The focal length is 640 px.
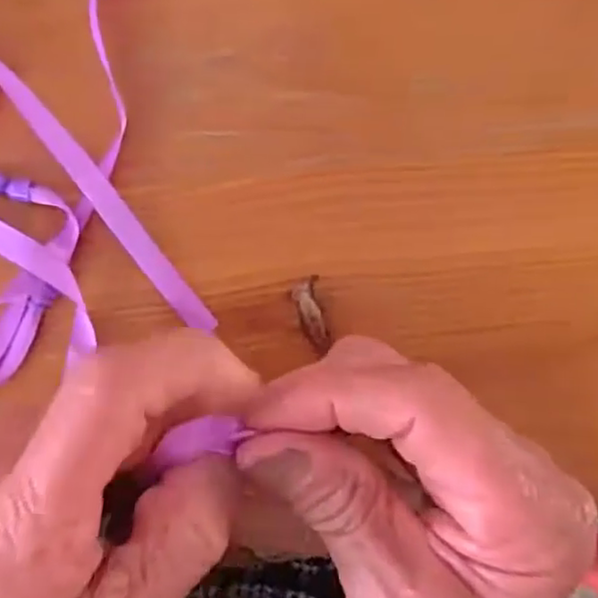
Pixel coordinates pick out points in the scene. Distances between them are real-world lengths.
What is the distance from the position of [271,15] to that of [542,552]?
0.631 feet

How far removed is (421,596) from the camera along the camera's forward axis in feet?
0.520

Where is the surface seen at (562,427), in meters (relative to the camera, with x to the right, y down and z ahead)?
(0.097, 0.048, 0.267)

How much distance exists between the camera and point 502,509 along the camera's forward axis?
6.08 inches

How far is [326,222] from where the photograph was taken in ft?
0.786

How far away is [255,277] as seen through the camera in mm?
235

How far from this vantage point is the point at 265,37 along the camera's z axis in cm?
23.7

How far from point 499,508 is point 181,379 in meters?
0.077

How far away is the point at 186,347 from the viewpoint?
0.141 meters

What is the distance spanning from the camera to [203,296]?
9.06 inches

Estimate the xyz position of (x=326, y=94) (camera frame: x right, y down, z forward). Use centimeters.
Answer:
(0.8, -7.7, 24.0)

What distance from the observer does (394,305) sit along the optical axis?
242 mm

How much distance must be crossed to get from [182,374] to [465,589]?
0.084 metres

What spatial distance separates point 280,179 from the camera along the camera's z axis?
239 mm

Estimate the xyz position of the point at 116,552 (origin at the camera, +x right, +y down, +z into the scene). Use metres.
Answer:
(-0.043, 0.058, 0.147)

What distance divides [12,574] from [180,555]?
39 millimetres
